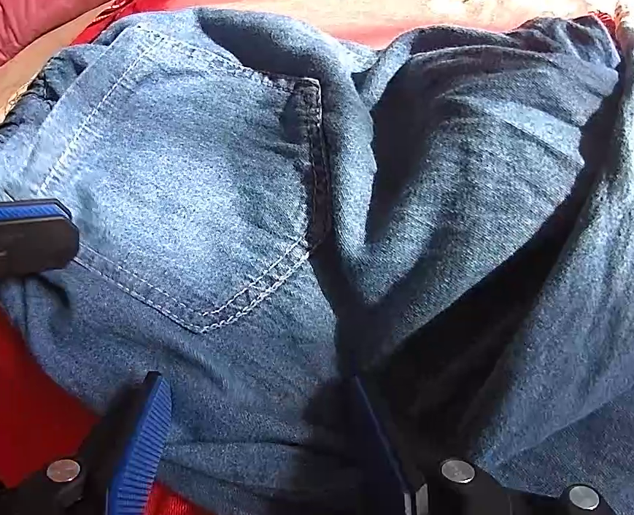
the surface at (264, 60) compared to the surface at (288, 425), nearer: the surface at (288, 425)
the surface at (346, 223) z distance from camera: 4.9 in
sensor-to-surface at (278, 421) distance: 4.4 in
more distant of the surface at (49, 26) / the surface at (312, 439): the surface at (49, 26)
